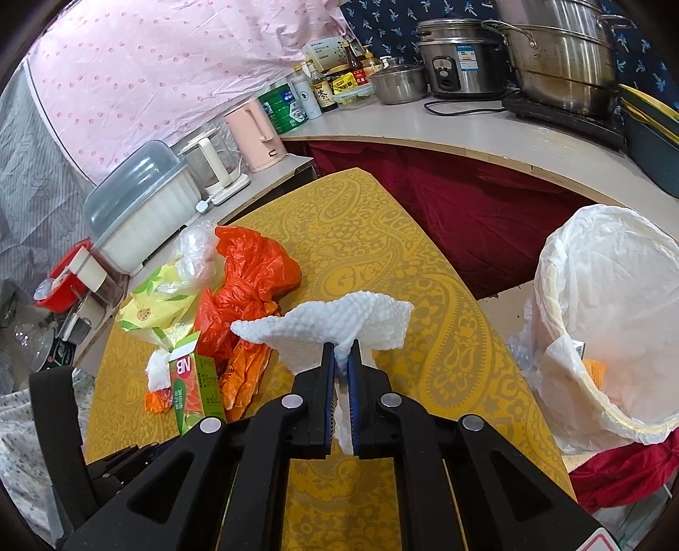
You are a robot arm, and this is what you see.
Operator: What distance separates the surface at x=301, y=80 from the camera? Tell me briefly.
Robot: Around 758 millimeters.
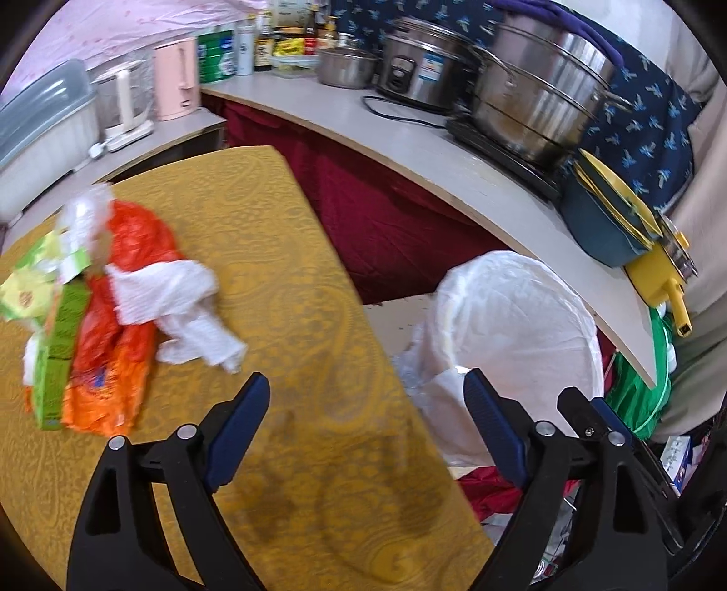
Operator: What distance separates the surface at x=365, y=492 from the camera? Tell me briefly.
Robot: Around 173 millimeters.
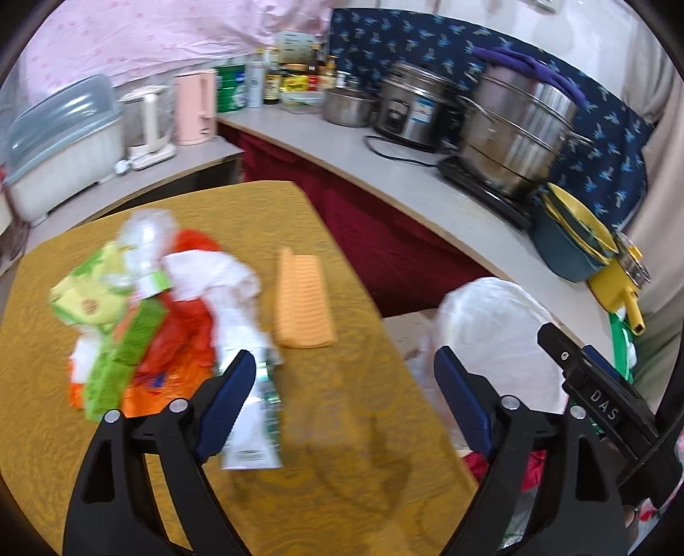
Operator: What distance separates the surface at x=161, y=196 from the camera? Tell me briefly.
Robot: Around 535 millimeters.
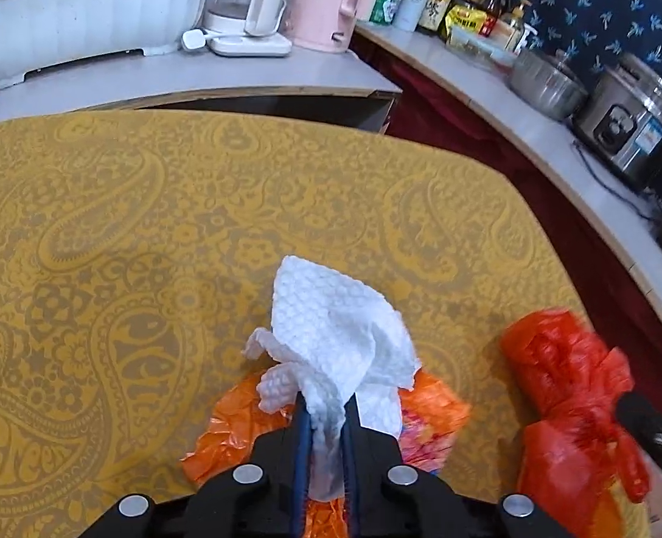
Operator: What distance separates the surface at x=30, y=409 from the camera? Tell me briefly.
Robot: Around 138 millimeters.
